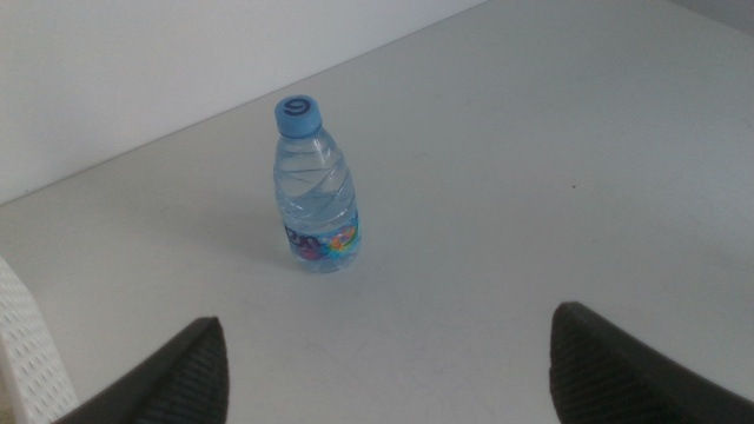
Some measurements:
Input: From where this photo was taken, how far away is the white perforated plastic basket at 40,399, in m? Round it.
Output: About 0.35 m from the camera.
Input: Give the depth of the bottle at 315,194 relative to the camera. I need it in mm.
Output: Somewhere near 423 mm.
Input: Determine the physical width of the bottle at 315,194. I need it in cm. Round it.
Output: 6 cm or so.
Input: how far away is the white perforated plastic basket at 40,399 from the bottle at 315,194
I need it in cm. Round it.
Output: Around 23 cm.
